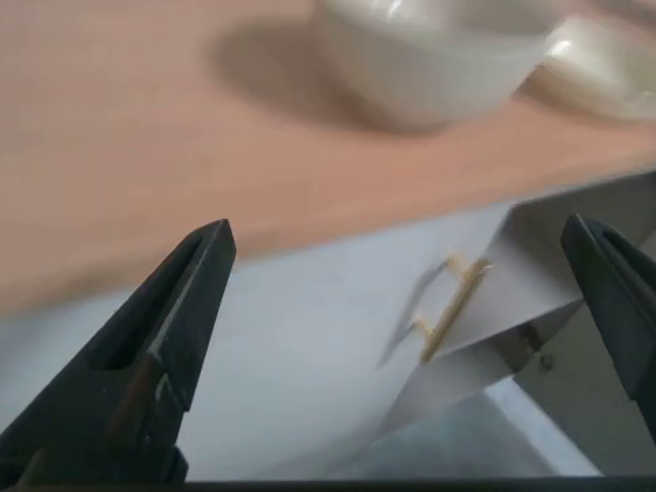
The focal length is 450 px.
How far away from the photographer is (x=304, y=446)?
55.0 centimetres

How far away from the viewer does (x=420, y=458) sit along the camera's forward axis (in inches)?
36.18

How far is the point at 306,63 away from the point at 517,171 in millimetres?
151

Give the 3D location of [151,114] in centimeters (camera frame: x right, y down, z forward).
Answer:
(-8.8, -6.6, 23.3)

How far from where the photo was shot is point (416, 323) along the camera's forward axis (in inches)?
16.20

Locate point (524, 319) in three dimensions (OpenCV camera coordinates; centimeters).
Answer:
(30.6, 11.4, 66.8)

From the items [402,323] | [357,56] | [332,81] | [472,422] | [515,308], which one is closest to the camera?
[357,56]

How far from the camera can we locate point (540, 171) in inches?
10.54

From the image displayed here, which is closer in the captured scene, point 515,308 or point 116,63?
point 116,63

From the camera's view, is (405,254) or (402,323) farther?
(402,323)

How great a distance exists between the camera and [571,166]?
0.912 ft

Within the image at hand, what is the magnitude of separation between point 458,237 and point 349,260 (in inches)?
3.72

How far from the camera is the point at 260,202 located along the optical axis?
207 millimetres

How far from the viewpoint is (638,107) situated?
0.309 meters

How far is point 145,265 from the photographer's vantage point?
0.183 m

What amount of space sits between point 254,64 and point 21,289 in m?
0.183

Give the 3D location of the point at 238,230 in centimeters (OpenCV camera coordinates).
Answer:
(-3.8, -0.7, 19.5)

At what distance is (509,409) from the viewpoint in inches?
40.42

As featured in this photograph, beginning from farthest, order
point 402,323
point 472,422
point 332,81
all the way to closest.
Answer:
point 472,422 > point 402,323 > point 332,81

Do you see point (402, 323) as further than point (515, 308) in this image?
No

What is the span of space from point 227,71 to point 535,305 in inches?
23.82

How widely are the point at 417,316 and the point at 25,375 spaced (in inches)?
11.32

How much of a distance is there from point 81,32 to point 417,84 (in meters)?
0.198
